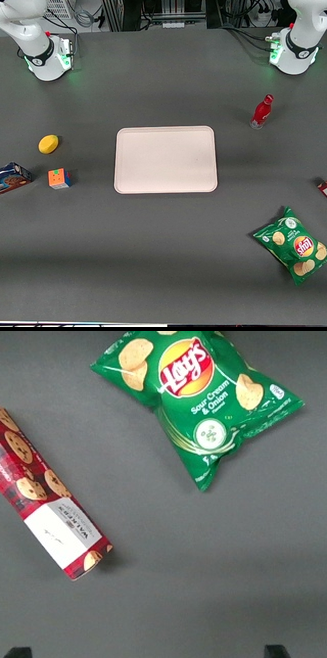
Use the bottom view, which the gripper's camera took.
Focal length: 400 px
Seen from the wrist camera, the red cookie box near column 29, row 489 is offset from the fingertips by 16cm left.
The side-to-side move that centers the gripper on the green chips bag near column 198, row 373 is 4cm right.
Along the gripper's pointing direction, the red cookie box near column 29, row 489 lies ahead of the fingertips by 31cm.
